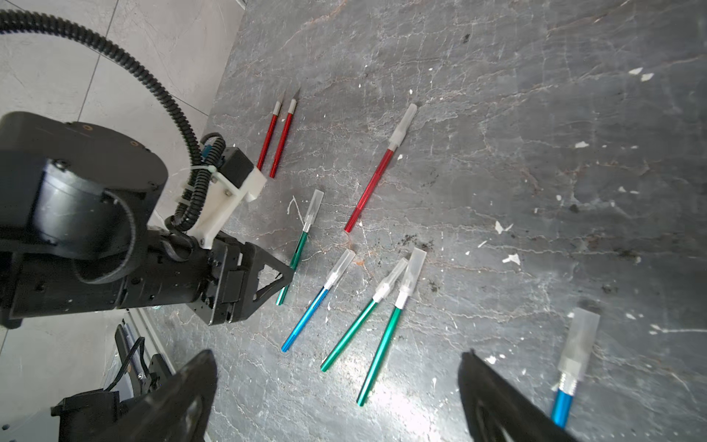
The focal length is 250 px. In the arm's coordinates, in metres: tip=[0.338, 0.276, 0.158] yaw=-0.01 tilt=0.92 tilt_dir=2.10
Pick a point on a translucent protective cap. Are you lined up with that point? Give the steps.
Translucent protective cap: pixel (315, 201)
Spot straight below the gripper: (435, 328)
Gap right in the picture ≈ -0.134 m
Gap up in the picture ≈ 0.133 m
Picture right, in the arm's axes = (cos(yaw), sin(yaw)) = (cos(-0.01), sin(-0.01)) = (1.000, -0.010)
Picture up, in the arm's axes = (-sin(yaw), cos(yaw)) = (0.010, 1.000)
Move = gap right · picture right + gap up · picture up = -0.134 · (1.000, -0.010) + 0.133 · (0.010, 1.000) = (-0.133, 0.134) m
Goal = tip + move = (0.338, 0.276) + (-0.133, 0.134) = (0.205, 0.410) m
Distance to move = √((-0.133)² + 0.134²) = 0.189 m
Lined up (within 0.02 m)? 0.189 ≥ 0.02, so no
